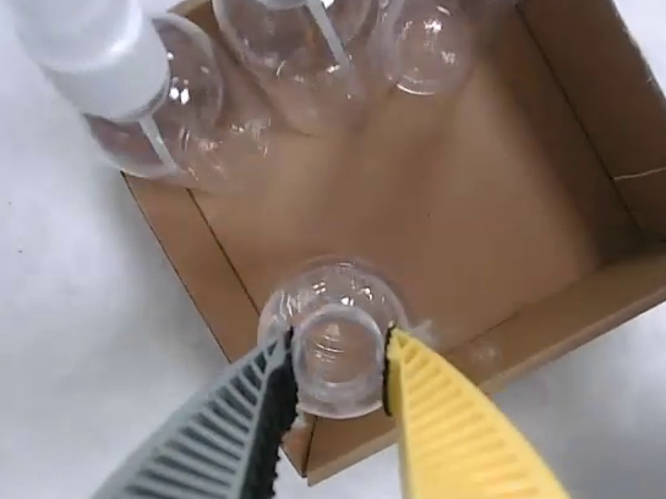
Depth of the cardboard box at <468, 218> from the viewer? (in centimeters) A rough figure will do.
That's 23 centimeters.
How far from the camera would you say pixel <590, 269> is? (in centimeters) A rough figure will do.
That's 22 centimeters.
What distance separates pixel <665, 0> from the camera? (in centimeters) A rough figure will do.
Looks like 22 centimeters.
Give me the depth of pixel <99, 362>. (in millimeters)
Roughly 232 millimeters from the viewpoint.
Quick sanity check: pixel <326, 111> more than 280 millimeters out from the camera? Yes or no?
no
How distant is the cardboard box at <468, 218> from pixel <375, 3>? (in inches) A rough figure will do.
It comes to 4 inches.
